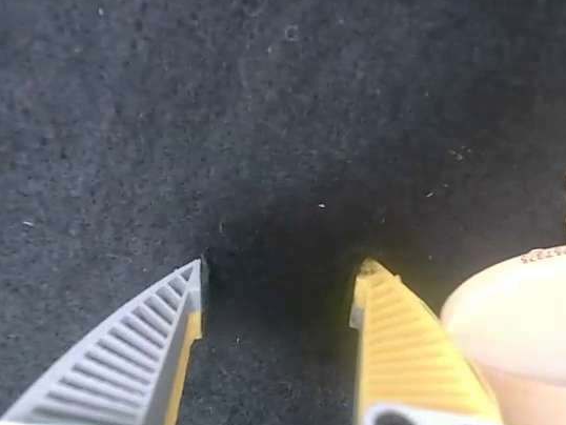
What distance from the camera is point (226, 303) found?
0.431ft

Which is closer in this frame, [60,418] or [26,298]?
[60,418]

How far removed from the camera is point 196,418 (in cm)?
14.4

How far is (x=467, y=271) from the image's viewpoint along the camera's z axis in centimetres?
13.4

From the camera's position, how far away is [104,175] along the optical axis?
0.116 meters

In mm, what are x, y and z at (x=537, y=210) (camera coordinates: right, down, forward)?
(66, 0, 129)

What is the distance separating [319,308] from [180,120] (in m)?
0.064

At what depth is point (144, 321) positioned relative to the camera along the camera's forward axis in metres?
0.096

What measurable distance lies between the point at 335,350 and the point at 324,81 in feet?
0.248

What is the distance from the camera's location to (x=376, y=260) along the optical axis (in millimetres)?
131

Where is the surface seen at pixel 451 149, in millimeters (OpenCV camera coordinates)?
(42, -16, 122)

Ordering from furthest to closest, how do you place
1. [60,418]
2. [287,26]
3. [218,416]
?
[218,416], [287,26], [60,418]

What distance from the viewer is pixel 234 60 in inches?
4.30

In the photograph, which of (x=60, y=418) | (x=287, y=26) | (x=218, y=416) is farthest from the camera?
(x=218, y=416)

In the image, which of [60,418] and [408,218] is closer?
[60,418]

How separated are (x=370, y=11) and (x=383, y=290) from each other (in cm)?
6.4

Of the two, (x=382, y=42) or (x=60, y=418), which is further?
(x=382, y=42)

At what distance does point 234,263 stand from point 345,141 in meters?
0.043

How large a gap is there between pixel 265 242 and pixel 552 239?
76 millimetres

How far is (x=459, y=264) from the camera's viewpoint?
0.133m

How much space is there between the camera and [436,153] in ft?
0.399

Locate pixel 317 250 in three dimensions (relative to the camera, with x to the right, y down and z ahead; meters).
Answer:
(0.009, 0.010, 0.128)
